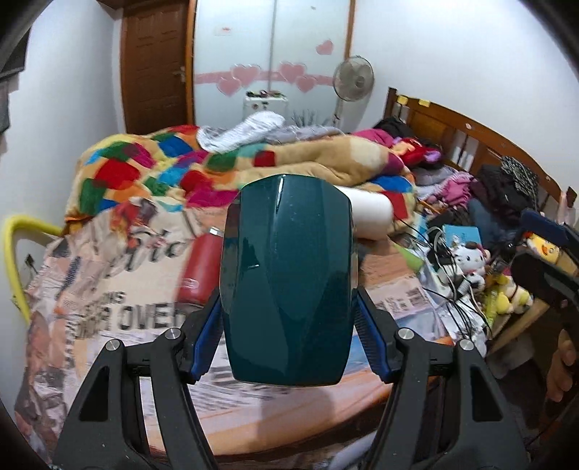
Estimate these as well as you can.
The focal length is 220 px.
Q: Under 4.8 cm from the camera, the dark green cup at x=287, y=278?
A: no
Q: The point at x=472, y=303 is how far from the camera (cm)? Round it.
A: 47 cm
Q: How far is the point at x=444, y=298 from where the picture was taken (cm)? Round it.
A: 49 cm
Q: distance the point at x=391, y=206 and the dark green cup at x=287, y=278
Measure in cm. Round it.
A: 33 cm
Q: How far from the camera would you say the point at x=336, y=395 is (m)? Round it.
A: 0.20 m
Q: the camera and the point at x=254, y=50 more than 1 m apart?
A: yes
